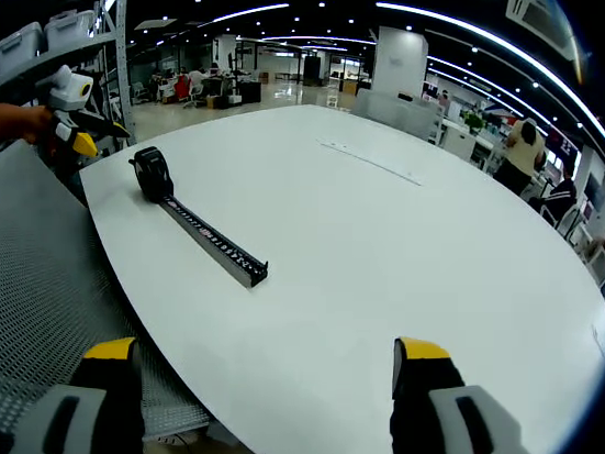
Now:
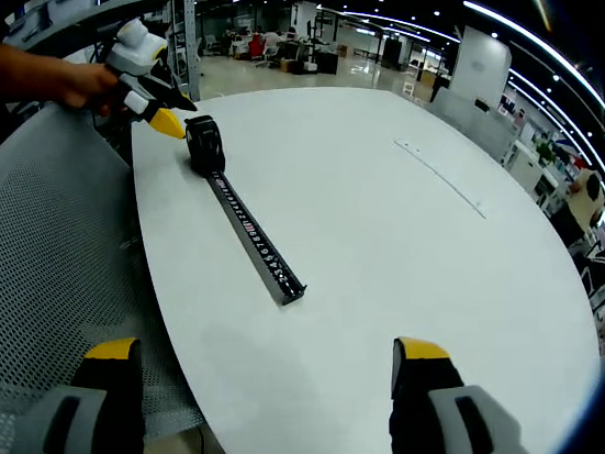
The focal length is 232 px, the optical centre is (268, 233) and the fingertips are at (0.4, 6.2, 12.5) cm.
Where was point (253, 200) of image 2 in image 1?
[204, 212]
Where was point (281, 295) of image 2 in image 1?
[248, 279]
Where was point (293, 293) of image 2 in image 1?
[258, 272]
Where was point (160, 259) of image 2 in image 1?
[129, 274]
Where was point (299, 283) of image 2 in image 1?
[260, 263]
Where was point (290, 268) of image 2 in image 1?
[250, 254]
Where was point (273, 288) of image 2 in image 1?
[240, 275]
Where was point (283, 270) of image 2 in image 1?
[244, 258]
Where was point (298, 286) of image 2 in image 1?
[260, 266]
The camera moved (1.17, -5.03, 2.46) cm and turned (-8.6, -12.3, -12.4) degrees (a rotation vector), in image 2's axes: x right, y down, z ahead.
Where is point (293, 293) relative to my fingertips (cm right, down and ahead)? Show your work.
In image 1: (258, 272)
Lens distortion: small
With the camera's turn undone = (258, 272) rotated by (8.6, 12.3, 12.4) degrees = (303, 240)
Parallax in y = 240 - 293 = -53 px
Pixels from centre = 240 - 233 = 7 px
Depth = (focal length * move down - pixels from centre * move ahead) / parallax = (232 * (-5.03) - 7 * 2.46) / (-53) = (-1166.96 - 17.22) / (-53) = -1184.18 / (-53) = 22.3 cm
Right of the camera ≈ 2.4 cm
Down from the camera ≈ 5.9 cm
From the fingertips = (right, down, depth) - fingertips = (2.4, 5.9, 22.3) - (0.4, 6.2, 12.5) = (2.0, -0.3, 9.8) cm
If I closed now, would that point be between the fingertips? no
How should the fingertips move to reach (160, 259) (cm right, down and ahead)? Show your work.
In image 1: (129, 274)
Lens distortion: large, but it has little effect on this depth
With the camera's turn undone = (129, 274) rotated by (8.6, 12.3, 12.4) degrees = (189, 214)
Parallax in y = 214 - 259 = -45 px
Pixels from centre = 214 - 233 = -19 px
Depth = (focal length * move down - pixels from centre * move ahead) / parallax = (232 * (-5.03) - (-19) * 2.46) / (-45) = (-1166.96 - (-46.74)) / (-45) = -1120.22 / (-45) = 24.9 cm
Right of the camera ≈ -12.6 cm
Down from the camera ≈ 3.1 cm
From the fingertips = (right, down, depth) - fingertips = (-12.6, 3.1, 24.9) - (0.4, 6.2, 12.5) = (-13.0, -3.1, 12.4) cm
If I closed now, would that point be between the fingertips? no
